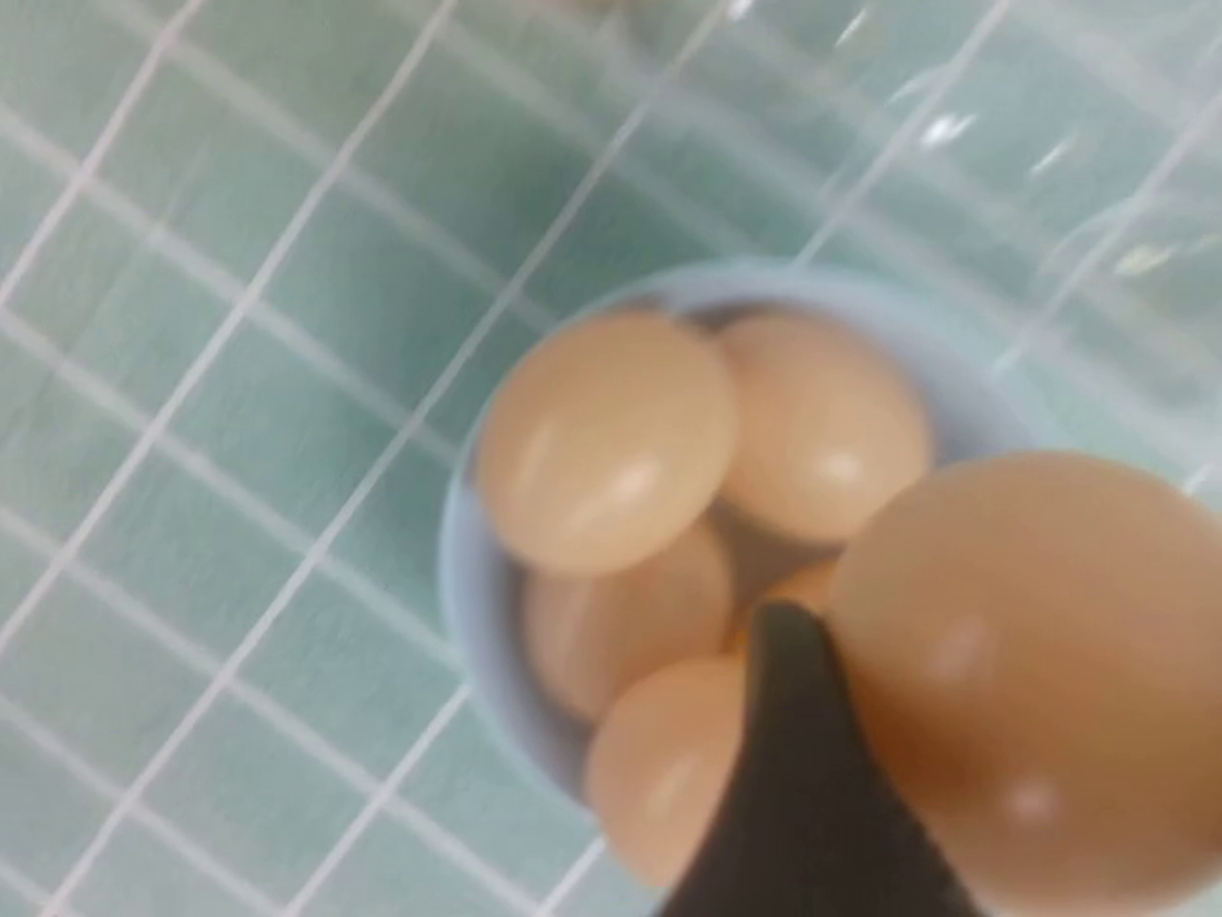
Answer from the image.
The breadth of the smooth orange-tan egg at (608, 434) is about 49 mm.
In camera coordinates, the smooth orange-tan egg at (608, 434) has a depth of 198 mm.
